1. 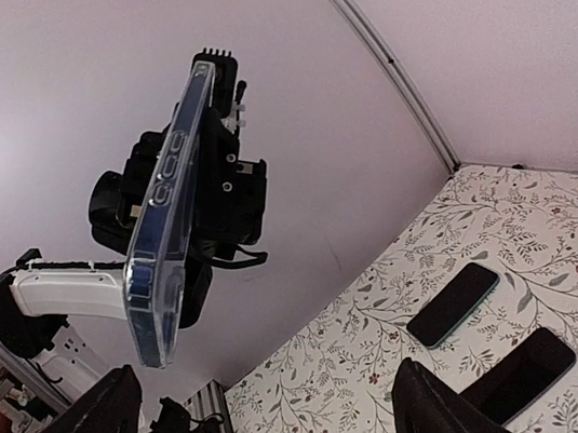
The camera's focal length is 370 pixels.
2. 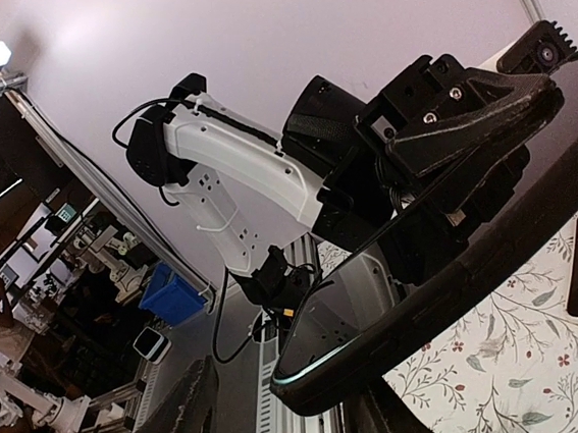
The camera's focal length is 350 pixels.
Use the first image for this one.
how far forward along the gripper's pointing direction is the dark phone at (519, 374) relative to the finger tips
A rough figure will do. 128 millimeters
